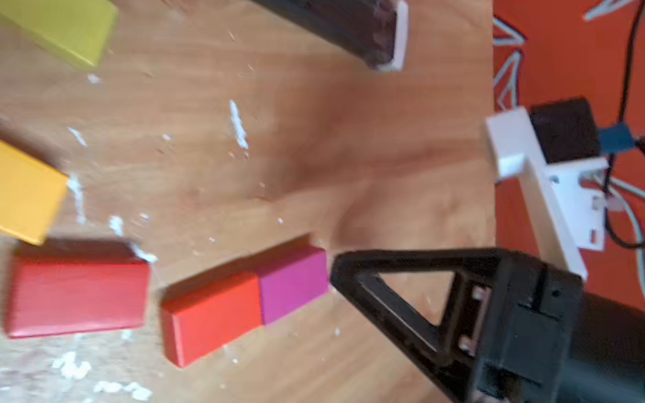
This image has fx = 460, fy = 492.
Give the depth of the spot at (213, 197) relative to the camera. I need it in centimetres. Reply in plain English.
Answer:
From the lens, the spot at (213, 197) is about 25.6 centimetres away.
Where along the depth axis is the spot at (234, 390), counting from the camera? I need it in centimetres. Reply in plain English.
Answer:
In this image, the depth of the spot at (234, 390) is roughly 28.0 centimetres.
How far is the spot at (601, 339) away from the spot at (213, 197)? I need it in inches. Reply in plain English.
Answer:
The Euclidean distance from the spot at (601, 339) to the spot at (213, 197) measures 7.6 inches.
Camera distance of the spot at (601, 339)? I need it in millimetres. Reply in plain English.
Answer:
From the viewpoint of this photo, the spot at (601, 339) is 244 millimetres away.
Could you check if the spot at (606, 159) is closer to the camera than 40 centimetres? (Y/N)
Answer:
Y
